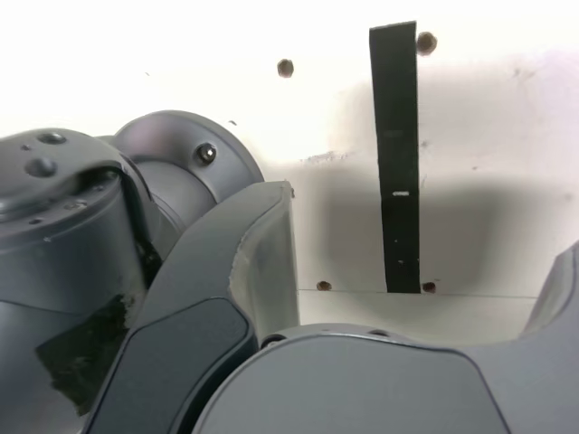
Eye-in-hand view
### 90 mm — is the straight black tape strip at (396, 163) closer than that to the camera?
no

### Between point (271, 87) and the straight black tape strip at (396, 163), what's the distance? I need it in millimeters.
75 mm

### Quick one: point (192, 305) nearer the lens than point (271, 87)?
yes

### Could you tell me how far apart point (298, 213) and point (192, 305) really are? I need it in millimeters.
142 mm

### Estimate the camera's range to point (225, 30). I need it in millimeters.
171 mm

### Find out if point (102, 128) is farther than 400 mm from the camera
no

### At what distance from the camera does point (298, 213) appear? I need it in millimeters.
212 mm

